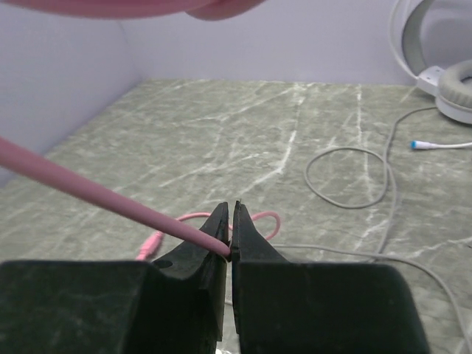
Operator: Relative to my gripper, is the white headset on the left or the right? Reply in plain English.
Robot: Right.
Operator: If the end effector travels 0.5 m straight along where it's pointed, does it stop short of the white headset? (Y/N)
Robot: N.
